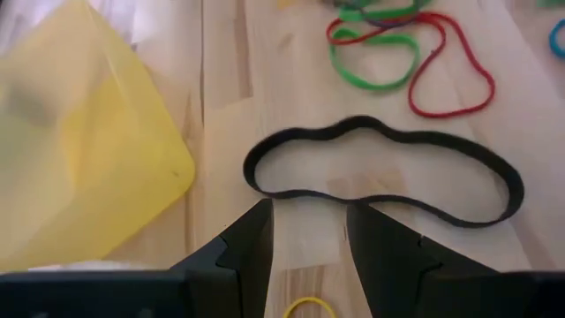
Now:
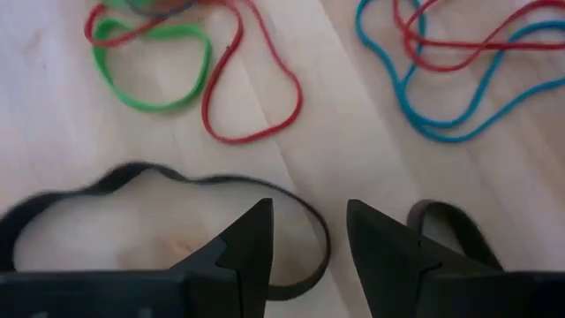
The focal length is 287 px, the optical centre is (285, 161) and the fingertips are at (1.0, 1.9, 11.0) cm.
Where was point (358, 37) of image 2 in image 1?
[551, 51]
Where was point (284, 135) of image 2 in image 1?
[475, 117]
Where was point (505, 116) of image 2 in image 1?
out of view
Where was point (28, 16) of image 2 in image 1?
[285, 26]
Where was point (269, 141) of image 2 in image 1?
[461, 120]
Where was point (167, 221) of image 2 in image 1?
[370, 163]
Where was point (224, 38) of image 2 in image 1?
[429, 45]
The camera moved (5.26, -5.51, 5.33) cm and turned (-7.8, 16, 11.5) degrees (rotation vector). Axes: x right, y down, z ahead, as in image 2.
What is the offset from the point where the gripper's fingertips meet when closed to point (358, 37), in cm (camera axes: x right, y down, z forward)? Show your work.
Same point in image 1: (551, 51)
Lens distortion: small
Without the rotation = (551, 51) rotated by (7.8, -16, -11.5) degrees = (416, -11)
Parallax in x = 416 − 358 = 58 px
Pixels from centre = 416 − 285 = 131 px
Depth = (focal length × move right − pixels from centre × move ahead) ÷ parallax = (287 × 5.26 − 131 × 5.33) ÷ 58 = (1509.62 − 698.23) ÷ 58 = 811.39 ÷ 58 = 14.0 cm
Right of the camera = (x − centre x) × depth ÷ focal length = (358 − 285) × 14.0 ÷ 287 = 3.6 cm
Down from the camera = (y − centre y) × depth ÷ focal length = (37 − 161) × 14.0 ÷ 287 = -6.0 cm
From the fingertips = (right, down, depth) − fingertips = (3.6, -6.0, 14.0) − (1.0, 1.9, 11.0) = (2.6, -7.9, 3.0) cm
Would closing now pinch that exact spot? no
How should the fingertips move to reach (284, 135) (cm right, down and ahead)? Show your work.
Same point in image 1: (475, 117)
Lens distortion: small
Without the rotation = (475, 117) rotated by (7.8, -16, -11.5) degrees = (366, 57)
Parallax in x = 366 − 284 = 82 px
Pixels from centre = 366 − 285 = 81 px
Depth = (focal length × move right − pixels from centre × move ahead) ÷ parallax = (287 × 5.26 − 81 × 5.33) ÷ 82 = (1509.62 − 431.73) ÷ 82 = 1077.89 ÷ 82 = 13.1 cm
Right of the camera = (x − centre x) × depth ÷ focal length = (284 − 285) × 13.1 ÷ 287 = 0.0 cm
Down from the camera = (y − centre y) × depth ÷ focal length = (135 − 161) × 13.1 ÷ 287 = -1.2 cm
From the fingertips = (right, down, depth) − fingertips = (0.0, -1.2, 13.1) − (1.0, 1.9, 11.0) = (-1.0, -3.1, 2.1) cm
Would closing now pinch that exact spot? no
